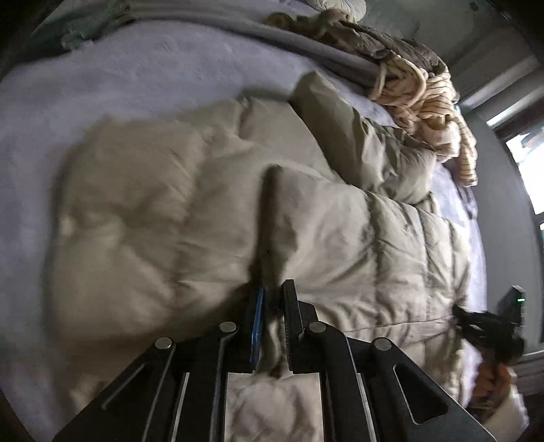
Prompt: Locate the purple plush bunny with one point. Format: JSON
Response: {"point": null}

Prompt: Say the depth of the point at 119,177. (in centimeters) A rough figure will do. Format: JSON
Response: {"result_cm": 10}

